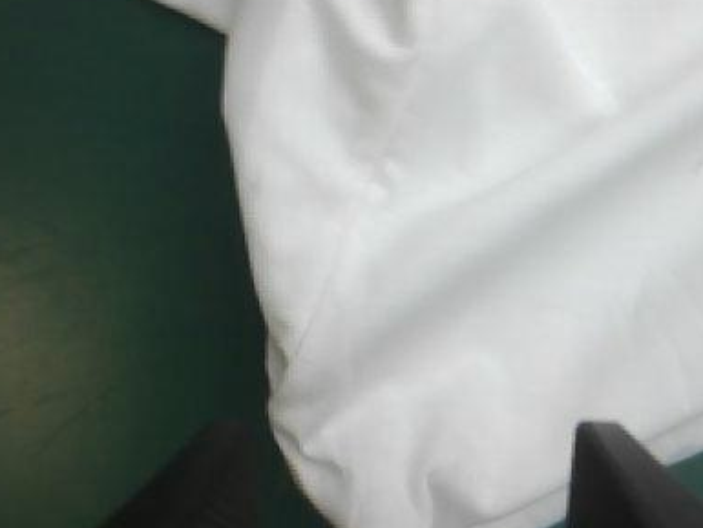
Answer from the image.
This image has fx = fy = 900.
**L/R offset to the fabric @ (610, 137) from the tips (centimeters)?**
5.6cm right

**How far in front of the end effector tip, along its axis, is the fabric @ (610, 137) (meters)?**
0.149m

